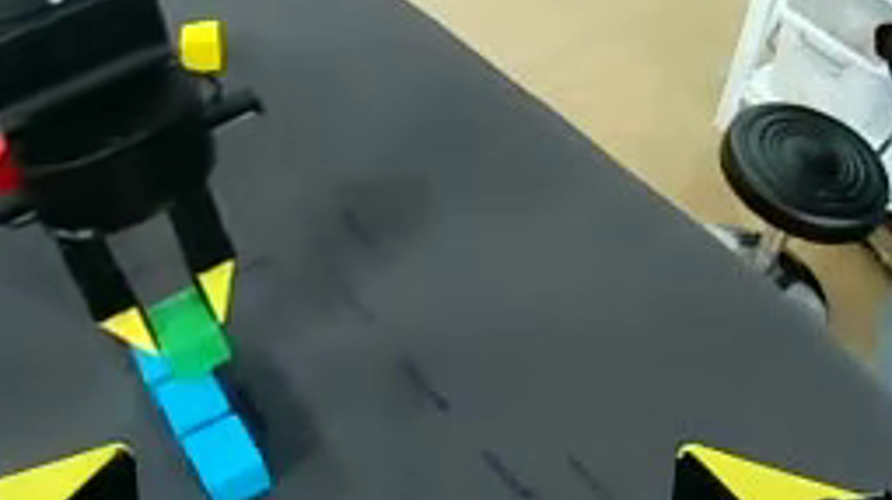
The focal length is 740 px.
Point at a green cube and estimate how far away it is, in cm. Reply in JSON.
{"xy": [187, 330], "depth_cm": 33.9}
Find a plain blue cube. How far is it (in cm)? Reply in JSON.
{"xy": [225, 459], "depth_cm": 31.9}
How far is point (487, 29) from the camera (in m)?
1.994
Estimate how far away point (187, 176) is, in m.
0.234
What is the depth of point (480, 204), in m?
0.483
